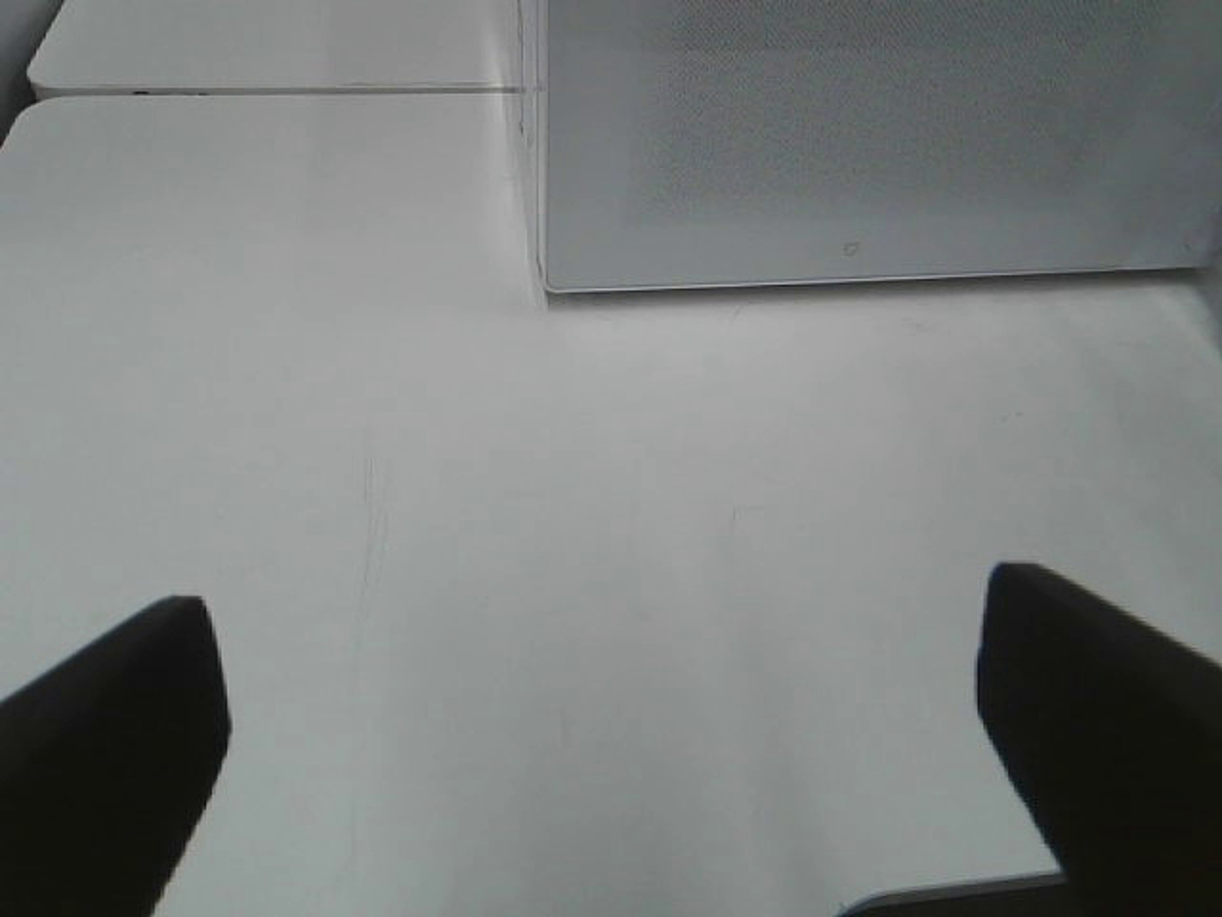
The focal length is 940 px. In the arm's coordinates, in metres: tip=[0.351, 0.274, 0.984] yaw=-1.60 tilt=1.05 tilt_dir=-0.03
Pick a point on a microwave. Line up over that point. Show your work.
Microwave: pixel (860, 134)
Going straight down, the gripper lands: below the image
Offset right in the image ≈ 0.134 m
Offset up in the image ≈ 0.361 m
Image right, in the arm's axes = (cos(yaw), sin(yaw)) = (cos(-1.60), sin(-1.60)) = (-0.029, -1.000)
Image up, in the arm's axes = (-sin(yaw), cos(yaw)) = (1.000, -0.029)
Move = offset right × image right + offset up × image up = 0.134 × (-0.029, -1.000) + 0.361 × (1.000, -0.029) = (0.357, -0.144) m
New position = tip + move = (0.351, 0.274) + (0.357, -0.144) = (0.708, 0.130) m
Length of the move = √(0.357² + (-0.144)²) = 0.385 m
Already lined up (within 0.02 m)? 0.385 ≥ 0.02, so no
